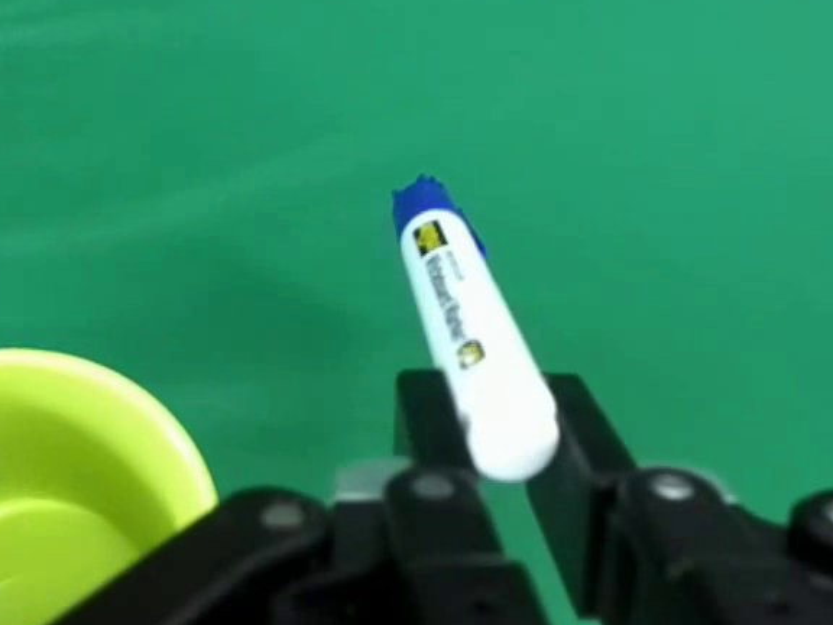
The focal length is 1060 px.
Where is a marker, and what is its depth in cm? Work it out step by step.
Location: (477, 347)
Endpoints: (429, 345), (509, 314)
Size in pixels = √((509 − 429)² + (345 − 314)²) = 86 px
Physical size ≈ 1.4 cm
Depth = focal length × physical size ÷ size in pixels = 1060 × 1.4 ÷ 86 = 17.3 cm
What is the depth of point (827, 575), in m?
0.12
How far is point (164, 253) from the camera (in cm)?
35.0
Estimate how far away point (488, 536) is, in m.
0.12
